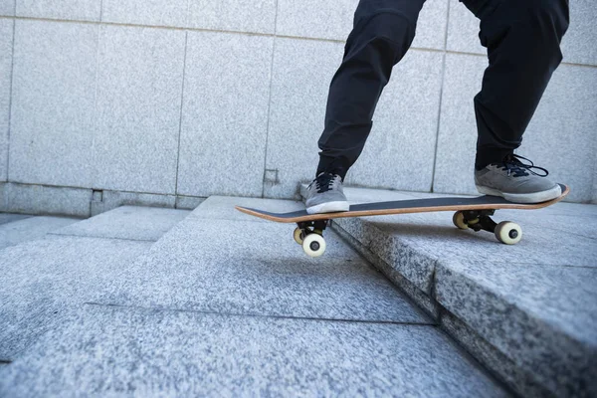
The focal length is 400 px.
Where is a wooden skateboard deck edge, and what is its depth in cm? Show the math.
Pixel: (408, 211)
Endpoints: (241, 211), (569, 190)
Span in pixels = √((569 − 241)² + (211 − 190)²) = 329 px
Actual span ≈ 76.1 cm
Depth = focal length × actual span / span in pixels = 400 × 76.1 / 329 = 92.5 cm
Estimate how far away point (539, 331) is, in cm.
49.1
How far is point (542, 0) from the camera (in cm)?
85.8
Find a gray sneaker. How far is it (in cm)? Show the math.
Pixel: (516, 181)
Endpoints: (475, 174), (561, 190)
Span in pixels = √((561 − 475)² + (190 − 174)²) = 87 px
Actual span ≈ 20.6 cm
Depth = focal length × actual span / span in pixels = 400 × 20.6 / 87 = 94.7 cm
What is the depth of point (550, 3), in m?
0.86
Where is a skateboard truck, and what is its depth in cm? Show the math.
Pixel: (488, 225)
Endpoints: (454, 214), (521, 236)
Span in pixels = √((521 − 454)² + (236 − 214)²) = 71 px
Actual span ≈ 17.3 cm
Depth = focal length × actual span / span in pixels = 400 × 17.3 / 71 = 97.5 cm
